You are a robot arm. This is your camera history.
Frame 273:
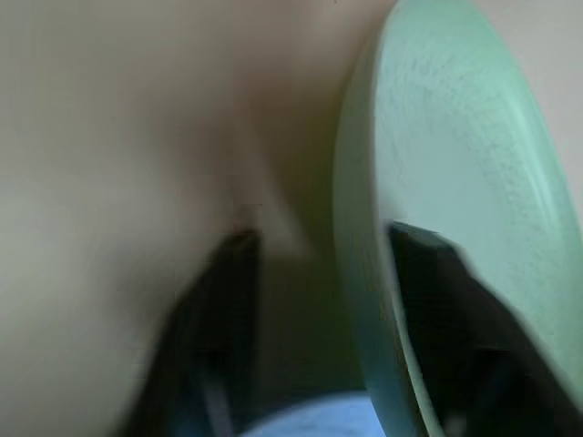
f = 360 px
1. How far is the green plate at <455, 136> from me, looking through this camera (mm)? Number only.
169
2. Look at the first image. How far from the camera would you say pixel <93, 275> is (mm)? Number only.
93
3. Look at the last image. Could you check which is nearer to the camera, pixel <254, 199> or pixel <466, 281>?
pixel <466, 281>
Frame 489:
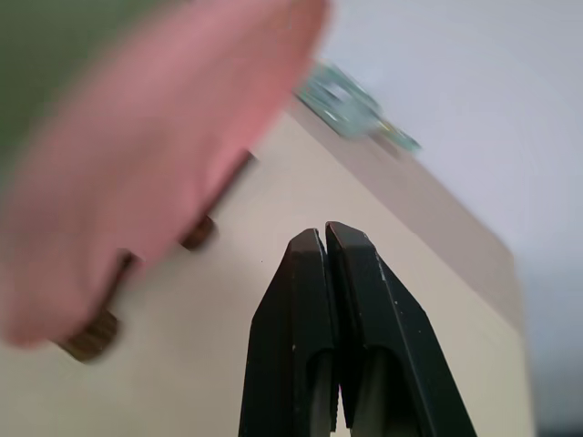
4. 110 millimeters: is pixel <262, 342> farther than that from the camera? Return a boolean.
false
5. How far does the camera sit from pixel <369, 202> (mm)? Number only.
472
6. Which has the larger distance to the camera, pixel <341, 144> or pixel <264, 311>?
pixel <341, 144>
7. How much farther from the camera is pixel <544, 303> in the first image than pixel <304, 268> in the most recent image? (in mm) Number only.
118
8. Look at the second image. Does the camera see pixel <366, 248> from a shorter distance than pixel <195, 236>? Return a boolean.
true
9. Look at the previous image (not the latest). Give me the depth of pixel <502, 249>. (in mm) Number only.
181
